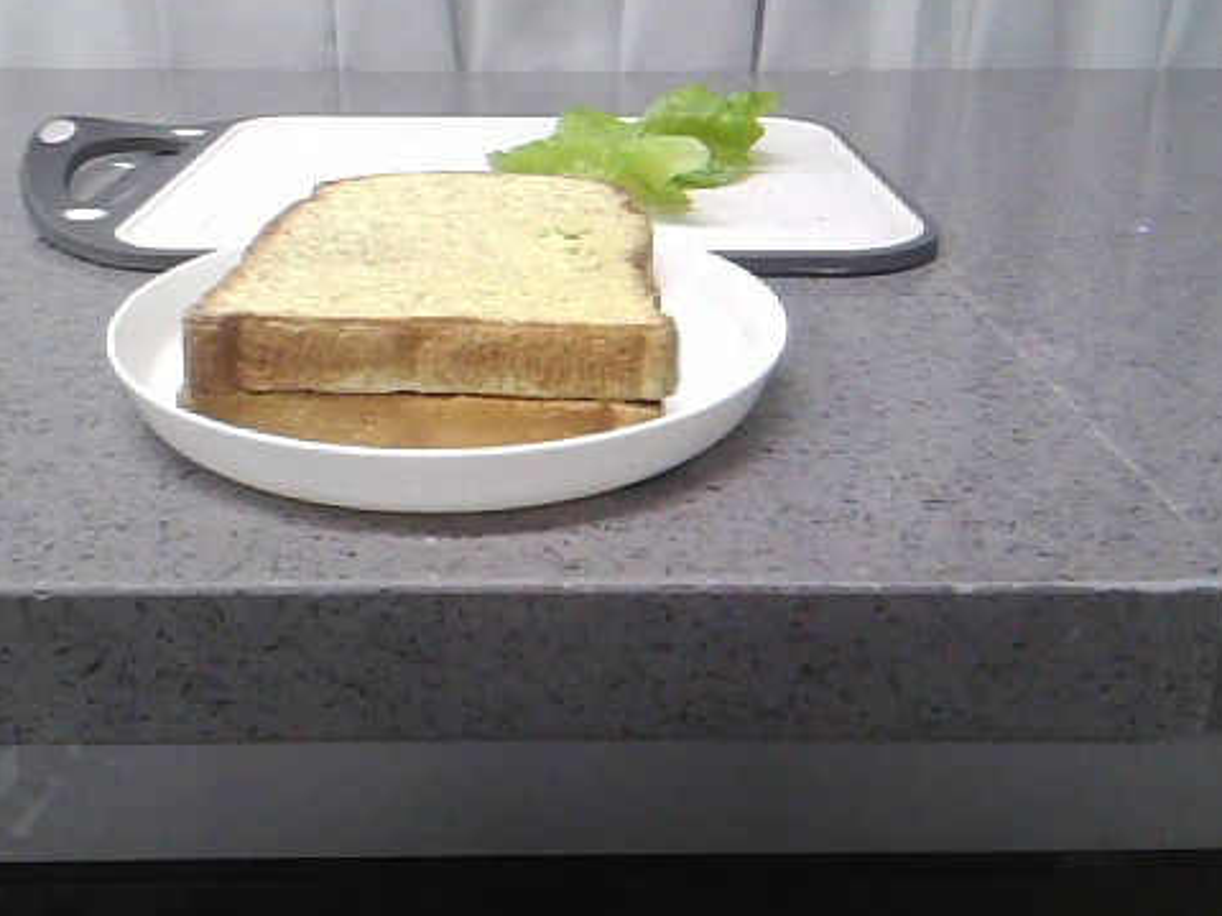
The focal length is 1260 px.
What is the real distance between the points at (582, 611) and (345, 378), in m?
0.079
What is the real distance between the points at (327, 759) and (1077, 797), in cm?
18.3
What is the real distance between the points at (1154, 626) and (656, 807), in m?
0.121
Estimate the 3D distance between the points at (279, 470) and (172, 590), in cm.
3.5
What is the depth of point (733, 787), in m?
0.305
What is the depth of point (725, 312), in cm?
37.7
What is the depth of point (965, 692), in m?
0.270
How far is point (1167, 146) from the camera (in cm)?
86.2
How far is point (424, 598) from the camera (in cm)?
26.1
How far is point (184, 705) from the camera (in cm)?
27.0
